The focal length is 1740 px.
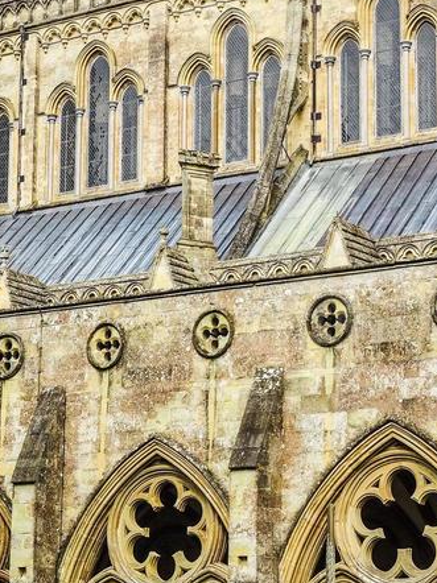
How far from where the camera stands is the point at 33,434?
2797cm

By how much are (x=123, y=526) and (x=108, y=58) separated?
16102 mm

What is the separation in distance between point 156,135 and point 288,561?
16.1 m

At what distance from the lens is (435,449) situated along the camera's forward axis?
2439 centimetres

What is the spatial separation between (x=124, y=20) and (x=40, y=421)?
15.1 metres

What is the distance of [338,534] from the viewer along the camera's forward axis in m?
25.2

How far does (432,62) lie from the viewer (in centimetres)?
3628

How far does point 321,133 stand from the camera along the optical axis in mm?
36951

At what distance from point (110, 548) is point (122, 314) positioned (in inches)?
148

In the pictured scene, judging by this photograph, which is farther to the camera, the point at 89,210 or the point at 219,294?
the point at 89,210

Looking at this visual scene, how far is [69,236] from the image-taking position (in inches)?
1519

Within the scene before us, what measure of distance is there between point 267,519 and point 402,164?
38.0ft

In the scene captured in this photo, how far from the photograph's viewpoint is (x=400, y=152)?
3557 cm

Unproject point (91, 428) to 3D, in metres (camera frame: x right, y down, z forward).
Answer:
(-2.04, 2.20, 28.01)

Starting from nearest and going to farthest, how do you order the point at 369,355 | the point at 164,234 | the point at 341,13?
the point at 369,355 → the point at 164,234 → the point at 341,13

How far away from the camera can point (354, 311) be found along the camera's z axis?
1012 inches

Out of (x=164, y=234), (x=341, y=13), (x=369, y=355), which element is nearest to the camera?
(x=369, y=355)

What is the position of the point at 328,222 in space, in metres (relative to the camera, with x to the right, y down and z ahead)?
(2.09, -1.32, 33.13)

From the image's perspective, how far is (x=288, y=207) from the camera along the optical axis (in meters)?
34.8

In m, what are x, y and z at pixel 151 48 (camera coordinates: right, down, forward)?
(-1.54, -5.56, 39.96)

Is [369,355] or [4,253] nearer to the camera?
[369,355]

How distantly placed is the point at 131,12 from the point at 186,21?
1.64 meters

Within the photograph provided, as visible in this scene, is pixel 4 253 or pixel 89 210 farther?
pixel 89 210
